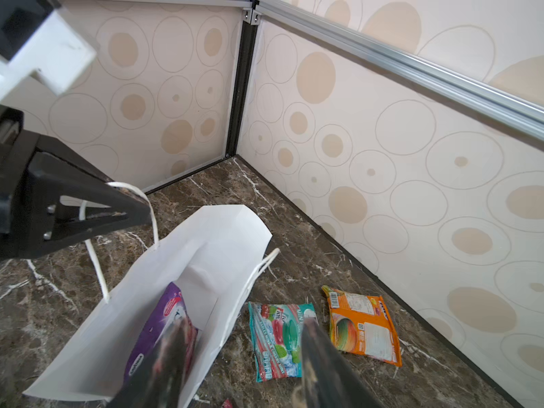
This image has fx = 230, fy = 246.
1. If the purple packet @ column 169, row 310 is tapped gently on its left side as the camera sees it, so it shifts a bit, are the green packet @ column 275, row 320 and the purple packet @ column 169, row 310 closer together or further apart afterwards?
closer together
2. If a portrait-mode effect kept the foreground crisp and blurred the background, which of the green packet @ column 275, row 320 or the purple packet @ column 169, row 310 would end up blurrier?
the green packet
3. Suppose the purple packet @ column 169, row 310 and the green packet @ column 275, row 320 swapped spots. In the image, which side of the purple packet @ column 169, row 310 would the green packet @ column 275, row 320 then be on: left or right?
left
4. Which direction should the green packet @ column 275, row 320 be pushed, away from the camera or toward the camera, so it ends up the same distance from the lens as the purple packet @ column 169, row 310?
toward the camera
